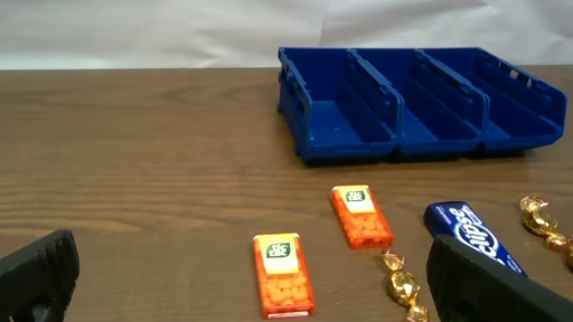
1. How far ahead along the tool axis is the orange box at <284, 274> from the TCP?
Approximately 12.2 centimeters.
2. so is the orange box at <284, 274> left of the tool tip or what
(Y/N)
N
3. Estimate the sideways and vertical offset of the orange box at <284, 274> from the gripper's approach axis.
2.2 centimeters right and 14.9 centimeters down.
